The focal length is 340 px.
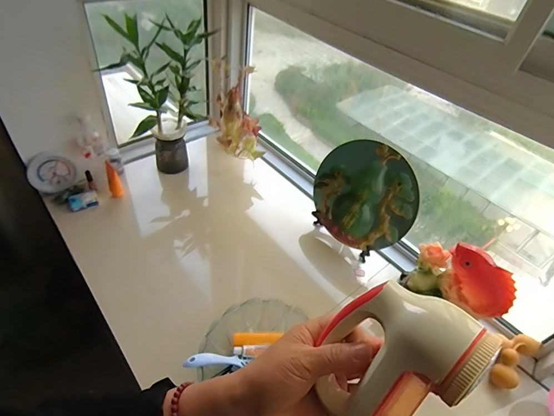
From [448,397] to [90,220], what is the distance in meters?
1.004

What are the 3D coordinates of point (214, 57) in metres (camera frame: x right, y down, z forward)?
(-0.205, -0.497, 1.111)

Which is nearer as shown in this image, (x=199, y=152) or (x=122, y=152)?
(x=122, y=152)

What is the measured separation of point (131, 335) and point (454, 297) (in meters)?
0.882

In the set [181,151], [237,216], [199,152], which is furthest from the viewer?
[237,216]

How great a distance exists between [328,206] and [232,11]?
0.666 m

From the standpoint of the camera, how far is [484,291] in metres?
0.694

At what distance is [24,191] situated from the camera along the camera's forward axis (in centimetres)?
114.8

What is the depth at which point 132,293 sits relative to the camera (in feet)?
3.360

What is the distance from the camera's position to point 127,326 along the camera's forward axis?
1010mm

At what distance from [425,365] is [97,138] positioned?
0.997m

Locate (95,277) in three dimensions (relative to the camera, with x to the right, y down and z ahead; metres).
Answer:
(-0.539, 0.207, 0.989)

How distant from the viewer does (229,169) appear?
1.330 meters

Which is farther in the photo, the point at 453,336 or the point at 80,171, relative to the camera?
the point at 80,171

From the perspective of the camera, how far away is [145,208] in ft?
3.962

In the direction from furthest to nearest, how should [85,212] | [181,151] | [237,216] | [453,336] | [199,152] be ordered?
[237,216] → [199,152] → [181,151] → [85,212] → [453,336]

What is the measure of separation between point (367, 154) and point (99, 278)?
84.3cm

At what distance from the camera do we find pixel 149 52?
0.834 metres

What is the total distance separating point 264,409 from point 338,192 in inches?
28.31

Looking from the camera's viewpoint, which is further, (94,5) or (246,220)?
(246,220)

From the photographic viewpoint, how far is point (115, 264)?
1008 mm

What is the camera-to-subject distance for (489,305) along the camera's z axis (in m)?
0.696

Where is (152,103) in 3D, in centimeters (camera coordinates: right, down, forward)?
(-35.3, -29.7, 94.9)
